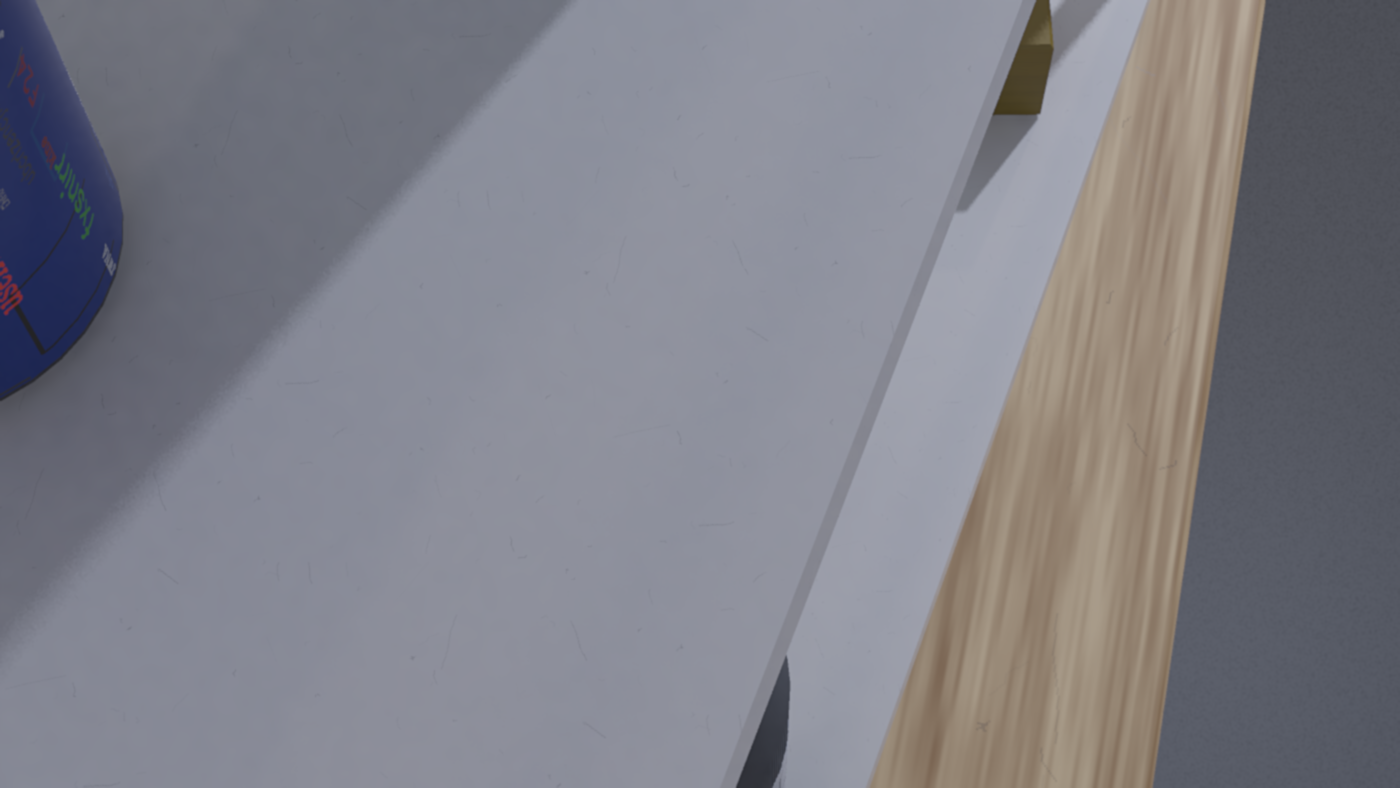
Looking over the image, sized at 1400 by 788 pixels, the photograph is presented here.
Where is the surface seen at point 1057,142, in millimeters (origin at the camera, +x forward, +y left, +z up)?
(687, -102, 71)

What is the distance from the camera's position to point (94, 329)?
321mm

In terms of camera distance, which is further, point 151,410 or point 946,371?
point 946,371

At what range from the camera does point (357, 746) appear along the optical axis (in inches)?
11.64

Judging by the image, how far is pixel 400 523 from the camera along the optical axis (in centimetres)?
30.8

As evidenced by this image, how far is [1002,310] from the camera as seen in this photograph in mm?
663

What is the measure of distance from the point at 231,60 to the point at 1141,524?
37.3 cm

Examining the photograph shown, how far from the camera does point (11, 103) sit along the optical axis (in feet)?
0.91

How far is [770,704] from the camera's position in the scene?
0.46 meters

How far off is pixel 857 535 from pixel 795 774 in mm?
67

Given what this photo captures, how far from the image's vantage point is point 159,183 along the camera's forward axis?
1.086ft

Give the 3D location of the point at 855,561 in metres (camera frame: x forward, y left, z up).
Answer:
(0.632, -0.041, -0.044)

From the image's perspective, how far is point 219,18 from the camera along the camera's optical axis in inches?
13.50

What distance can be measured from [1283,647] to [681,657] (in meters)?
1.34

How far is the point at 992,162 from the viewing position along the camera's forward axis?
2.244 feet

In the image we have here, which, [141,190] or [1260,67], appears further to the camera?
[1260,67]

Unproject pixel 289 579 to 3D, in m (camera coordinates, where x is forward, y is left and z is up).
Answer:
(0.305, 0.052, -0.023)

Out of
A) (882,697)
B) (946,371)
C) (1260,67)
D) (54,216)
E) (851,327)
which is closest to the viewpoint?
(54,216)

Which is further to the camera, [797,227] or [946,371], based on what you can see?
[946,371]

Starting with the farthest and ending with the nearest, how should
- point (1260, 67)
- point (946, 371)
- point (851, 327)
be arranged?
point (1260, 67)
point (946, 371)
point (851, 327)

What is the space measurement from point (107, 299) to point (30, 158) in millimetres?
41

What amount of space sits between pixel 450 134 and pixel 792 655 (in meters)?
0.31

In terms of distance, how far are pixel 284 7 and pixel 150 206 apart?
36mm
